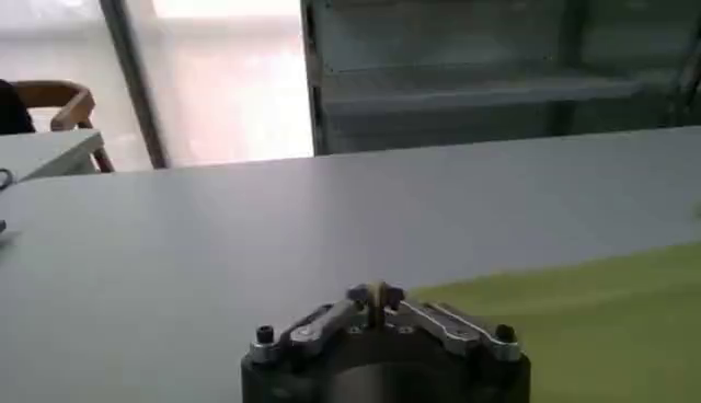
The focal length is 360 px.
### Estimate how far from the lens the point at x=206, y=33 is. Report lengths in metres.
Approximately 1.365 metres.

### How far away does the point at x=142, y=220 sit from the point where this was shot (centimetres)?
Approximately 32.1 centimetres.

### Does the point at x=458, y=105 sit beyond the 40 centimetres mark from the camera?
Yep.

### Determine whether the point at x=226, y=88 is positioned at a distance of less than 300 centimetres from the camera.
Yep.

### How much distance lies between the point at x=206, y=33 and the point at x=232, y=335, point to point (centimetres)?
Approximately 145.5 centimetres.

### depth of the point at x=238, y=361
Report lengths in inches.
Approximately 7.4 inches.

